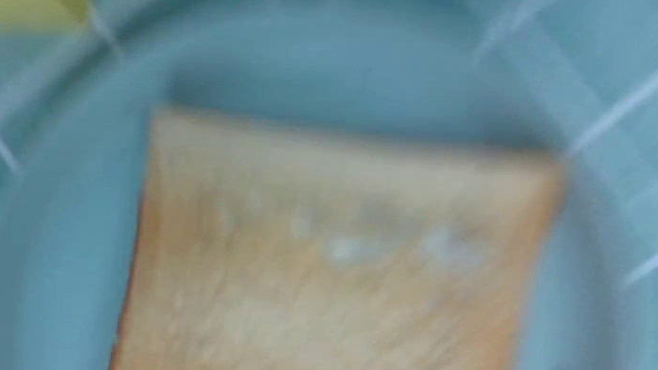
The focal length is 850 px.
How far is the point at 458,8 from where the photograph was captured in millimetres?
274

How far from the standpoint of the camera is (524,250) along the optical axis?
0.758 ft

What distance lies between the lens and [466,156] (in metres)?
0.24

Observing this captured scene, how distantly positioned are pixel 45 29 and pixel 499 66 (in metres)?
0.14

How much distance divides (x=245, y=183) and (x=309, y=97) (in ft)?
0.12

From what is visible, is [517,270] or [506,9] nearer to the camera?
[517,270]

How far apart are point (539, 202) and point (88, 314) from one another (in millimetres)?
135

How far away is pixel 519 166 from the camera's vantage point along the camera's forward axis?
23.5cm

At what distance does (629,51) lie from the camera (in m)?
0.27

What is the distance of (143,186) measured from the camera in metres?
0.24

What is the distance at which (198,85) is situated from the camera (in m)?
0.26

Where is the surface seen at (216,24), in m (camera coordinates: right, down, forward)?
(-0.033, -0.047, 0.253)

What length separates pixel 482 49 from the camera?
10.68 inches

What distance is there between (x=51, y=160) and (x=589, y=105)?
0.535 ft

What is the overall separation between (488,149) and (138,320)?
0.11 meters

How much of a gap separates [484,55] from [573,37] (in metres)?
0.03

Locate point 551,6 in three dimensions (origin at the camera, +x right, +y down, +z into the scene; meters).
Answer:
(0.067, -0.054, 0.273)

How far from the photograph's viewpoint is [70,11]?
10.14 inches

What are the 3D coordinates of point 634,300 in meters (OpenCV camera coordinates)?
(0.088, 0.034, 0.257)
